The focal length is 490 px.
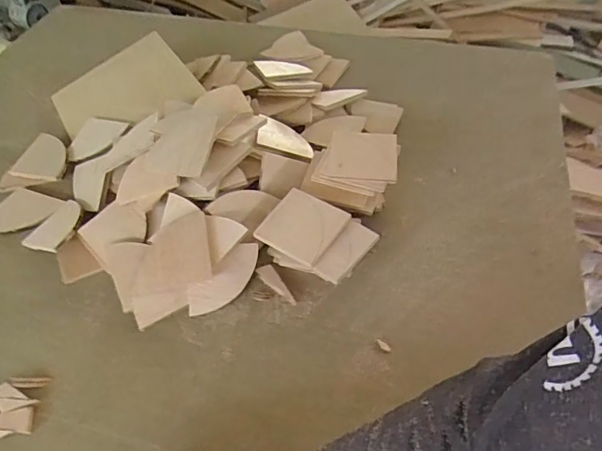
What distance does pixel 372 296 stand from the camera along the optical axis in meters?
0.67

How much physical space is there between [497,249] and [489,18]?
1260mm

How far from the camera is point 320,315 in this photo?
25.73 inches

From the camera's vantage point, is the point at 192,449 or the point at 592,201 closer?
the point at 192,449

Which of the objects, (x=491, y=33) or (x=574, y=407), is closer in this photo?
(x=574, y=407)

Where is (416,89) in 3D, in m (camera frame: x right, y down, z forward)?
(0.227, -0.269, 0.963)

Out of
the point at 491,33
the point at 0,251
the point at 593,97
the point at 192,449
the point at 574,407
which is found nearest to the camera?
the point at 574,407

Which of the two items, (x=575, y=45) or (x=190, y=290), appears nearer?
(x=190, y=290)

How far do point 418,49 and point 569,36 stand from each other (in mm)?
1013

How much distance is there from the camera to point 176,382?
59.9 centimetres

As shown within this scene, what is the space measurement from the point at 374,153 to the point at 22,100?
27.90 inches

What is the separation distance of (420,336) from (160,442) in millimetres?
338

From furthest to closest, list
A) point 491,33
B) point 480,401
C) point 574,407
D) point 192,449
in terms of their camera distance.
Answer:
point 491,33 → point 192,449 → point 480,401 → point 574,407

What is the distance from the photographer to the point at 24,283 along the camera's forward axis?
693 mm

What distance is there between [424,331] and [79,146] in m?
0.65

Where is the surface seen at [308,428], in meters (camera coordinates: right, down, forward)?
(0.008, 0.234, 0.562)

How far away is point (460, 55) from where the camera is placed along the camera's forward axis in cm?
98.0

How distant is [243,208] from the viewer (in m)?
0.71

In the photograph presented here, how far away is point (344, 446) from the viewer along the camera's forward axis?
1.277 feet

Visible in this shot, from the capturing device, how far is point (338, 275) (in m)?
0.65

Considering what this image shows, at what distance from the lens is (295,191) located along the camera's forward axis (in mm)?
721

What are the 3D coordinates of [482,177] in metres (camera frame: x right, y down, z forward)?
(0.294, -0.079, 0.791)

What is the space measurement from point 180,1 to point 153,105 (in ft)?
6.30
